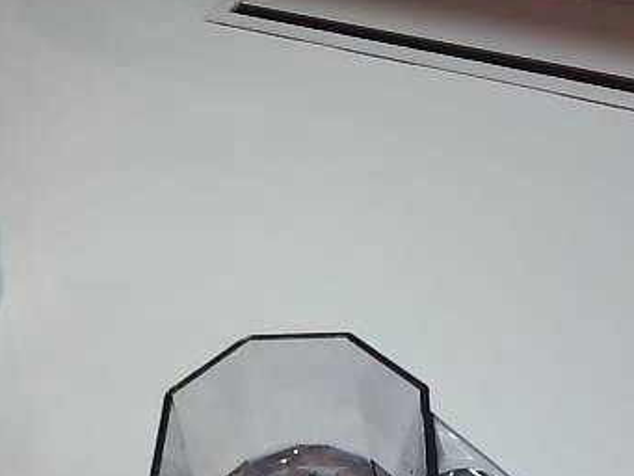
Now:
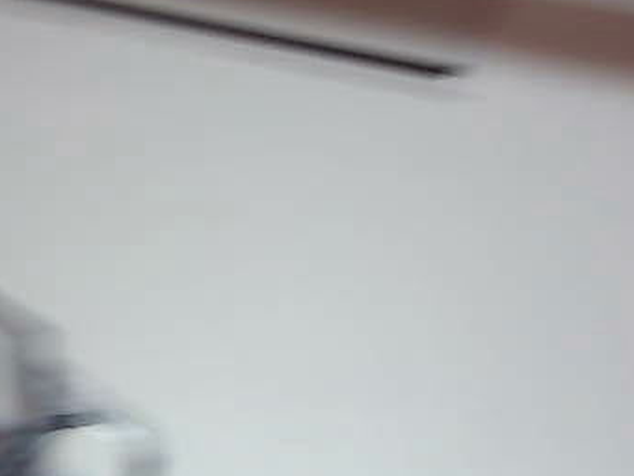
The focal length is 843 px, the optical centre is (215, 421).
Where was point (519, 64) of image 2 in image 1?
out of view
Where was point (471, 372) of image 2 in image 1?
out of view
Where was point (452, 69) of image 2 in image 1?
out of view
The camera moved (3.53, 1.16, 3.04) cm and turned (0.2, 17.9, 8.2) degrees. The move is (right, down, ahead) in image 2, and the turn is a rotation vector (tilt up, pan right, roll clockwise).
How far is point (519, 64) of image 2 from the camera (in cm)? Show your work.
Match in image 1: out of view, so can't triangulate
Depth by eye ≈ 48.7 cm
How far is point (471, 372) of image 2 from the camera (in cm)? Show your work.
Match in image 1: out of view, so can't triangulate
Depth by eye ≈ 35.0 cm
